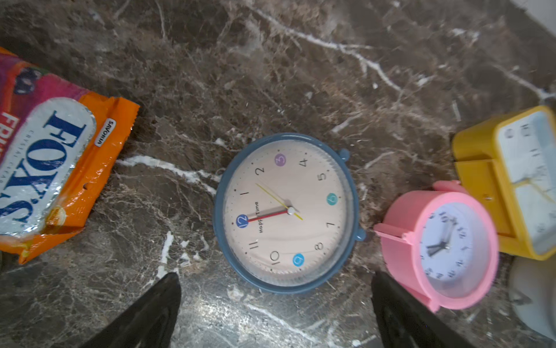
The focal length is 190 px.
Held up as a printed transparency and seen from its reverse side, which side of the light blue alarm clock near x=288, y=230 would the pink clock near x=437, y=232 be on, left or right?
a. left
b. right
a.

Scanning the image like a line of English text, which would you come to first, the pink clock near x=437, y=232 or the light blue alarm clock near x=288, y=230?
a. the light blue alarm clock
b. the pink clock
a.

